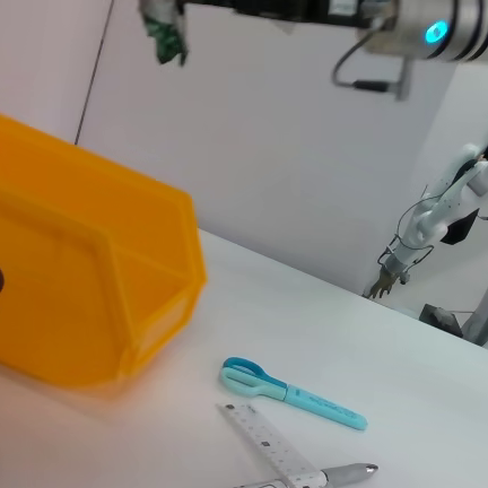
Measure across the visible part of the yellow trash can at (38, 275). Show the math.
Actual size ≈ 17.4 cm
Edge pixels: (1, 364), (91, 152)
Apparent size = √((91 − 1)² + (364 − 152)²) = 230 px
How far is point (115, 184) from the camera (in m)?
0.529
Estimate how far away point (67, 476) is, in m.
0.388
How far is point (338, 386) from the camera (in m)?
0.606
